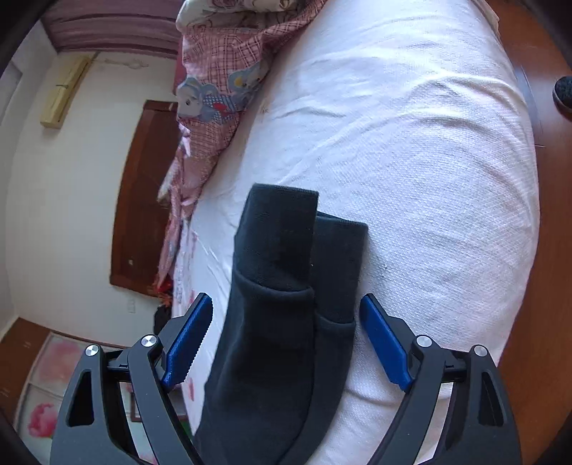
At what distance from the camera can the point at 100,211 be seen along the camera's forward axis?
4.945 ft

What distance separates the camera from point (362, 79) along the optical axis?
131 millimetres

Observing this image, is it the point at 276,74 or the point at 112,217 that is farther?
the point at 112,217

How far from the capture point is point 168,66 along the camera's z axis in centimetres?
149.1

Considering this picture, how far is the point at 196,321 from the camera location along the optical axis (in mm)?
88

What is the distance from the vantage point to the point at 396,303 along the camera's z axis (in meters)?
0.093

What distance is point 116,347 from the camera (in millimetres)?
1709

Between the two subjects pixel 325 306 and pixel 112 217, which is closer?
pixel 325 306

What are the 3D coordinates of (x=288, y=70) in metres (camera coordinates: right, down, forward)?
(0.003, -0.262, 0.270)

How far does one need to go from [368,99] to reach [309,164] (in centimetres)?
7.4

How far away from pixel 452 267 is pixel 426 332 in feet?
0.098

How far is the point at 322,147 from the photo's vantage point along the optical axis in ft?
0.544

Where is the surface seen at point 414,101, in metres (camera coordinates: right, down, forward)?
(0.074, -0.080, 0.093)

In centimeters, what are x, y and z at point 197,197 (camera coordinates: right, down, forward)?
(-36.0, -17.0, 84.1)

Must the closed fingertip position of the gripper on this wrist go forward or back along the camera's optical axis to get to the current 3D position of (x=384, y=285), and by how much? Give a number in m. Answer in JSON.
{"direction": "back", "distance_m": 0.027}

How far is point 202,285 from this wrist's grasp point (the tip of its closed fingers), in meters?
0.427

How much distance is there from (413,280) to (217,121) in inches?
18.96

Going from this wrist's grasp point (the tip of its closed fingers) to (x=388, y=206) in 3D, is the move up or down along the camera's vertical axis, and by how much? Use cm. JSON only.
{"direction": "up", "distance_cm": 5.4}

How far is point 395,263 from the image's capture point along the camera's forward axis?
9.8cm

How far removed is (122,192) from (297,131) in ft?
6.745

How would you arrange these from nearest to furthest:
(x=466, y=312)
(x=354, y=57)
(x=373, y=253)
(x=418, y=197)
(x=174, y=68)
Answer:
(x=466, y=312), (x=418, y=197), (x=373, y=253), (x=354, y=57), (x=174, y=68)

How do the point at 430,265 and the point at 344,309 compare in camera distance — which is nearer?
the point at 430,265

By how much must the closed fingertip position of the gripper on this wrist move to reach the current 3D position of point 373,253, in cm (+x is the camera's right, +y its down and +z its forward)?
(4.5, -2.9, -1.7)

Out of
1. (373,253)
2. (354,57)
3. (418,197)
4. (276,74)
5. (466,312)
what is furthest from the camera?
(276,74)

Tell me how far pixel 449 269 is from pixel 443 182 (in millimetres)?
39

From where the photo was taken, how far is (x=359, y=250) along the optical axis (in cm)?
11.2
